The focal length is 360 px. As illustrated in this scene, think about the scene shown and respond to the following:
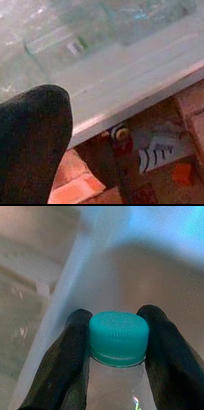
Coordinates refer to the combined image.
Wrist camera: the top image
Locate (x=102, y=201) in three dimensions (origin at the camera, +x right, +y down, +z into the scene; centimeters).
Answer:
(0.3, 15.1, 56.4)

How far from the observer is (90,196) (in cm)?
57.3

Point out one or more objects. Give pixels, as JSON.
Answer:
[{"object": "clear crisper drawer", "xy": [98, 2]}]

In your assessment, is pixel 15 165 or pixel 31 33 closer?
pixel 15 165

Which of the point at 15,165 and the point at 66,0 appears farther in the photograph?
the point at 66,0

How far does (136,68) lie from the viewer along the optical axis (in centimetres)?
45.3

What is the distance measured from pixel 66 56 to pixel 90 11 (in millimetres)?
70

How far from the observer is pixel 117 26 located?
0.471m

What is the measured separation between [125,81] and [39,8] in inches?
5.29

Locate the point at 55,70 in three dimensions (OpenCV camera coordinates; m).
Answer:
(-0.059, -0.043, 0.490)

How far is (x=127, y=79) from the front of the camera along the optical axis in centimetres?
44.7

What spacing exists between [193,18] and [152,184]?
290 millimetres

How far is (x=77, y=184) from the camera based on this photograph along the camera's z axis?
0.539 m

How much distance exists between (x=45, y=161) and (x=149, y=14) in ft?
1.340

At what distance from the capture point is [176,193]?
0.578 m

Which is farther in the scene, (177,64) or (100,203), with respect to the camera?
(100,203)

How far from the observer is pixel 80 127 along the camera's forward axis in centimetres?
43.6

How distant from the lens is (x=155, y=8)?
46.6 centimetres
